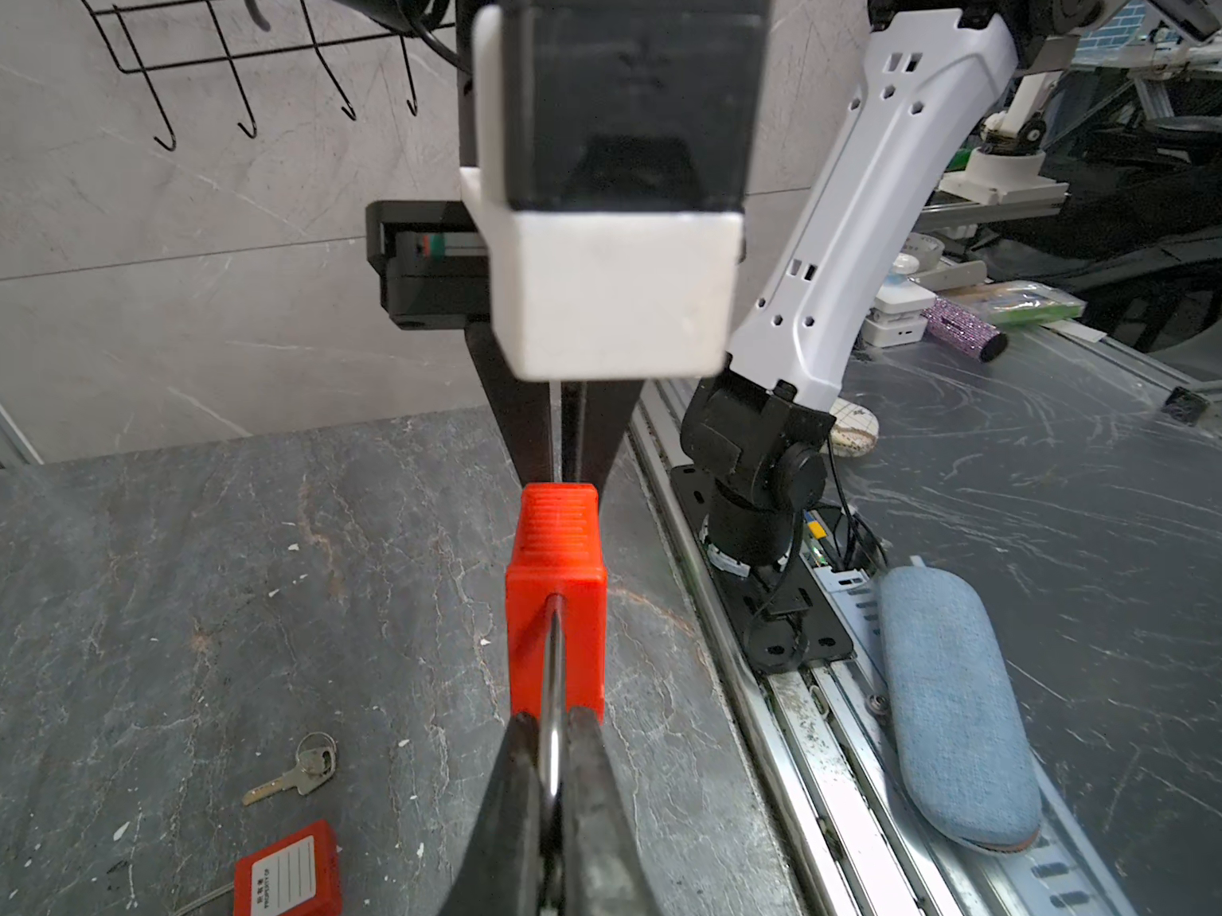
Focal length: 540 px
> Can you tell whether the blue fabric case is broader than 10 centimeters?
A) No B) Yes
A)
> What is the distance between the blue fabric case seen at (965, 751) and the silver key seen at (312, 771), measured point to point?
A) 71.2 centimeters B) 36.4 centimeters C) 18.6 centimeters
B)
